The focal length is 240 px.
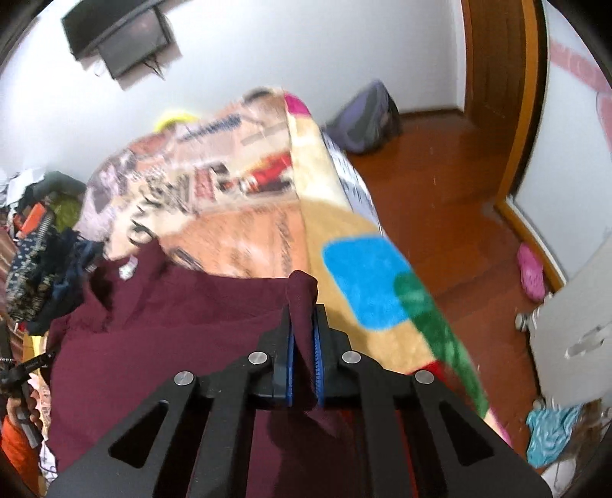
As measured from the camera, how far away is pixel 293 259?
0.766 ft

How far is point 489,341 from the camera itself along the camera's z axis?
1.786 ft

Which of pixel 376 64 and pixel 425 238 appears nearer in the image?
pixel 425 238

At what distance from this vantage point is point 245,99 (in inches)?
23.16

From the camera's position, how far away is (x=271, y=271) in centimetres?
22.6

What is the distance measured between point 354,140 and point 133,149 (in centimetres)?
106.8

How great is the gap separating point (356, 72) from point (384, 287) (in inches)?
58.70

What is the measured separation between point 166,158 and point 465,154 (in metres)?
1.495

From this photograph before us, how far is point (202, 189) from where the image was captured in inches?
17.27

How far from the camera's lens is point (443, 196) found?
0.922m

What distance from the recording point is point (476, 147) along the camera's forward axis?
1.077 m

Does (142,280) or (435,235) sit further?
(435,235)

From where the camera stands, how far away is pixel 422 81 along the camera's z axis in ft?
3.824

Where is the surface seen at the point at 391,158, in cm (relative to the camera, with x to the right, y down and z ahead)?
(51.2, -52.5, 114.9)

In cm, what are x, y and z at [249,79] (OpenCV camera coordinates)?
(-27.9, -98.7, 104.8)

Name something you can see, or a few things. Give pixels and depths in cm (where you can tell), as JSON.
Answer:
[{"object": "backpack", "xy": [363, 119], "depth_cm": 108.5}, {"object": "patterned bed blanket", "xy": [236, 214], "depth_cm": 27.6}, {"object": "shirt", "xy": [172, 326], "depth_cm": 17.5}, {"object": "pink slipper", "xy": [529, 270]}, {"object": "wooden floor", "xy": [459, 200], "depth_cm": 88.7}]

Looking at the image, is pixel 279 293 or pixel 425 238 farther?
pixel 425 238

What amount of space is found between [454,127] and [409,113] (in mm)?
359
